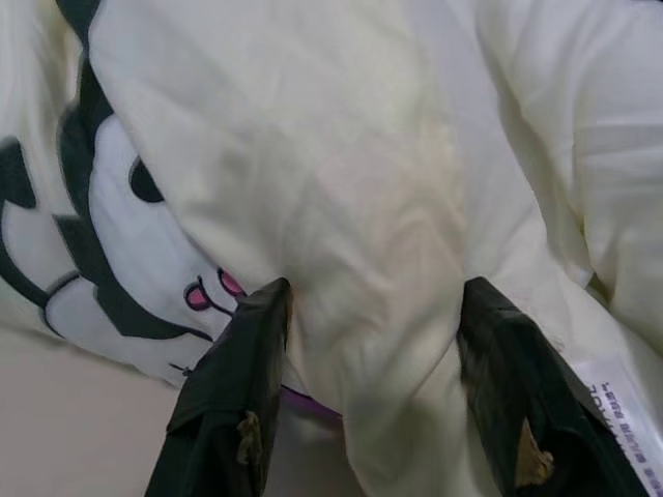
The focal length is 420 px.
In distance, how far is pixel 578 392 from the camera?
0.067 m

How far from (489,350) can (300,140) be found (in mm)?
58

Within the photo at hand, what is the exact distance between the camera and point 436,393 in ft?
0.285

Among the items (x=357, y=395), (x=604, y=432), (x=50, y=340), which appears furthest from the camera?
(x=50, y=340)

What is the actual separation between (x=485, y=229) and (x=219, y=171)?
0.074 metres

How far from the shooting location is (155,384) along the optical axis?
12.8cm

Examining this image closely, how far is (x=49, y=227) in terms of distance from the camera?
0.408 feet

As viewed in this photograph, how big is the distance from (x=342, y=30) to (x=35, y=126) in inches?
3.65

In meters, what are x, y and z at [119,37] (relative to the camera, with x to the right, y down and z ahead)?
(-0.055, -0.054, 0.110)

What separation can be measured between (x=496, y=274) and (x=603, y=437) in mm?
53

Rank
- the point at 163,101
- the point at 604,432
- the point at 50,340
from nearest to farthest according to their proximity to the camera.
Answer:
the point at 604,432
the point at 163,101
the point at 50,340

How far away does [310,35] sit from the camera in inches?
3.76

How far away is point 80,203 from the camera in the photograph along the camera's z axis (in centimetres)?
12.2

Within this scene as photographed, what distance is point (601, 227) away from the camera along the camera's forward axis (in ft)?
0.455

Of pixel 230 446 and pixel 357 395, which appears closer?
pixel 230 446

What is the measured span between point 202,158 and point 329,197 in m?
0.039

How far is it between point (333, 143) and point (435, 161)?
0.076 feet

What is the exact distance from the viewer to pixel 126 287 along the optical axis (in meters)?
0.124

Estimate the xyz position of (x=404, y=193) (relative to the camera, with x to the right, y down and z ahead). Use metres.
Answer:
(0.015, -0.011, 0.088)

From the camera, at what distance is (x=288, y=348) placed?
105 mm

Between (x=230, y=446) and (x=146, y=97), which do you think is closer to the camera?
(x=230, y=446)

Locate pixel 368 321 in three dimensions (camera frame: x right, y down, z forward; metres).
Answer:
(0.008, 0.016, 0.088)
